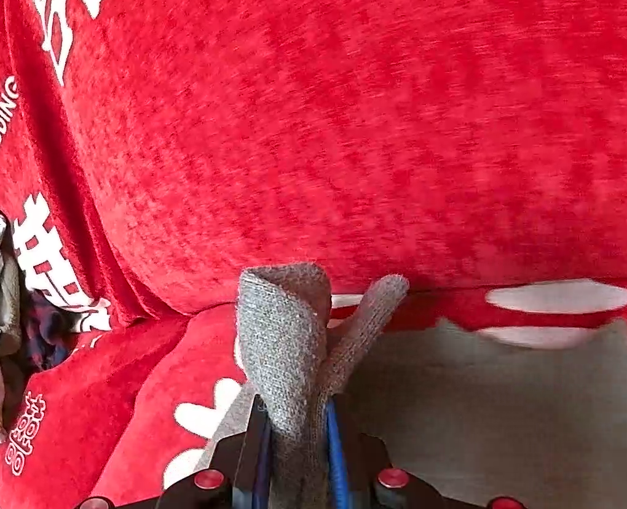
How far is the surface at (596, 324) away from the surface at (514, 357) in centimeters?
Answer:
6.3 cm.
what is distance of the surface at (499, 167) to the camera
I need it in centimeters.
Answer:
14.6 cm.
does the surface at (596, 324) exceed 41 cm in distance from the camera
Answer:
No.
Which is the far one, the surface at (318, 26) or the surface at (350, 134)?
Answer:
The surface at (350, 134).
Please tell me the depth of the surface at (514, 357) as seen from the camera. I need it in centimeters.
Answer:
18.2 cm.
